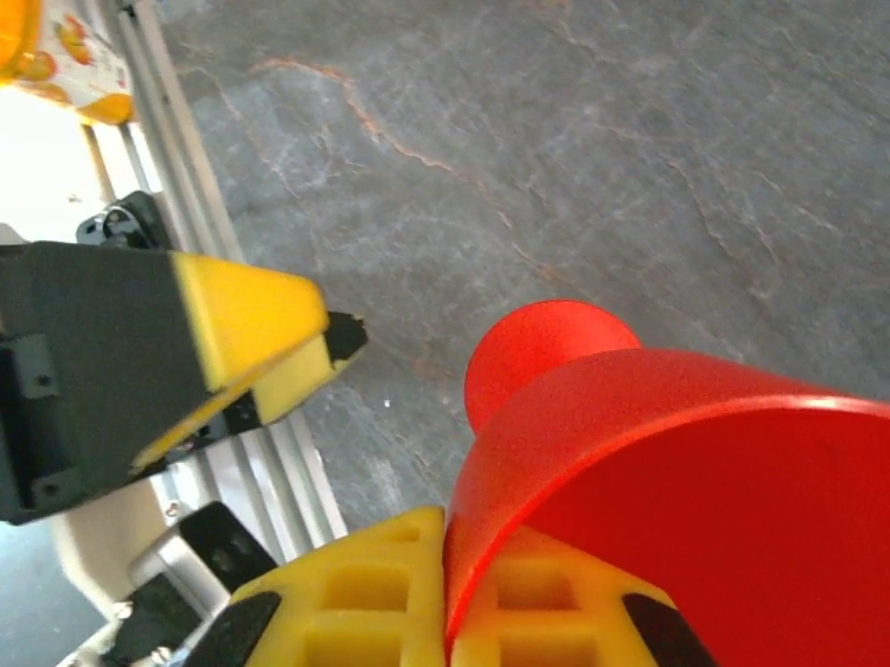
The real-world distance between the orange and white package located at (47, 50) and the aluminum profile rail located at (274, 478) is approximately 314 millimetres.
